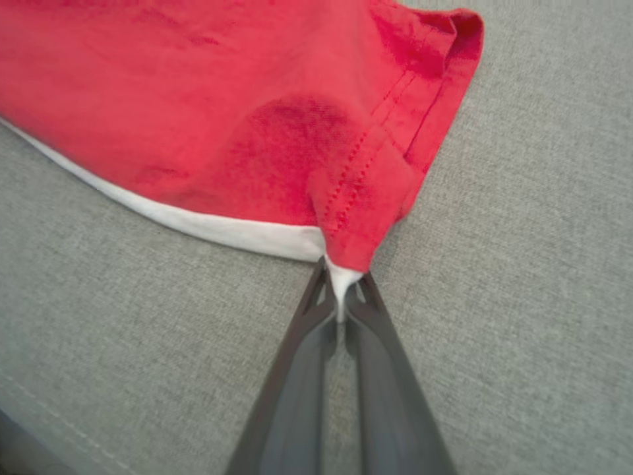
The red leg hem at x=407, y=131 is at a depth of 12.0 centimeters.
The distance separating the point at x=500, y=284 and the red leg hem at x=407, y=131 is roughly 6.2 centimeters.
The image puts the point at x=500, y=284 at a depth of 9.6 centimeters.
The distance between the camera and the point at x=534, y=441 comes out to 8.0 centimeters.
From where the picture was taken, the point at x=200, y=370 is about 9.6 centimeters away.
